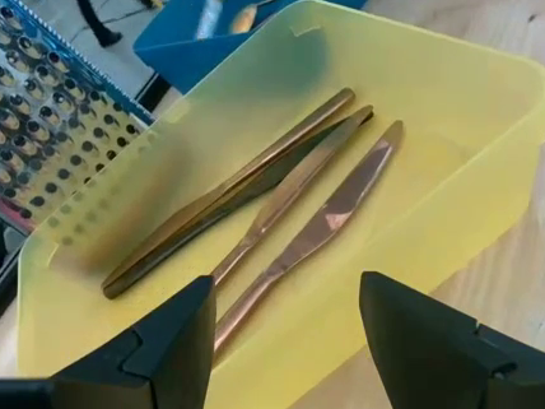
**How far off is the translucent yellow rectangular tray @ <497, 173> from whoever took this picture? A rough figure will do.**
Looks like 15 cm.

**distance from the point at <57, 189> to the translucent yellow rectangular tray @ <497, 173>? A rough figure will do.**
Approximately 26 cm.

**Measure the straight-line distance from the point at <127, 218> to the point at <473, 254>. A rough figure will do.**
About 23 cm.

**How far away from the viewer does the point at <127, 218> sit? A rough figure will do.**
30 cm, roughly.

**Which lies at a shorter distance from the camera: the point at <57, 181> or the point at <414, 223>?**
The point at <414, 223> sits closer.

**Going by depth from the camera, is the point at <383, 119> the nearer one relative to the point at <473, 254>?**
no

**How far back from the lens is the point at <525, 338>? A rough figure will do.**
Estimated at 16 cm.

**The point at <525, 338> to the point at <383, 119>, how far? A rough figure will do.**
About 15 cm, straight-line.

